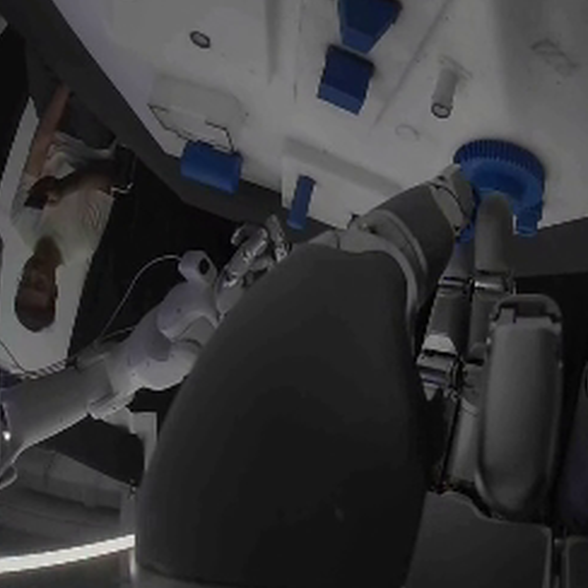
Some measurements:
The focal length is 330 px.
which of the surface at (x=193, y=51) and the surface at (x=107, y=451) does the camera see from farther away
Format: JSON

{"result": "surface at (x=107, y=451)"}

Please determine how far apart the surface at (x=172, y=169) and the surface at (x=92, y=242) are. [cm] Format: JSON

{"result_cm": 117}

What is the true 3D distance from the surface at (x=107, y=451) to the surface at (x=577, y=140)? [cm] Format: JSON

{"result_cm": 191}

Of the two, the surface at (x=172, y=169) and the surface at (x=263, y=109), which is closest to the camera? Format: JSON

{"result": "surface at (x=263, y=109)"}

